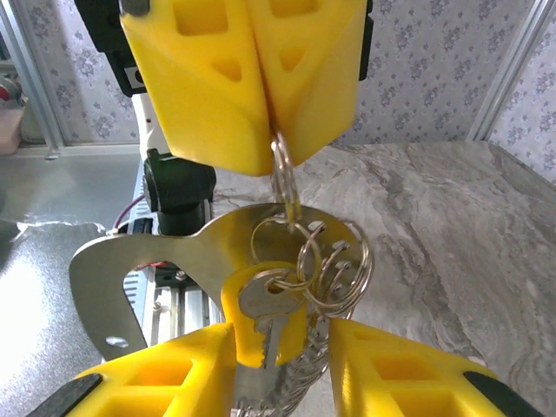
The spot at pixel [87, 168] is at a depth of sixty-four centimetres.
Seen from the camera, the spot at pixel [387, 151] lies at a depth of seventy-eight centimetres.
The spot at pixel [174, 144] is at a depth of eight centimetres.
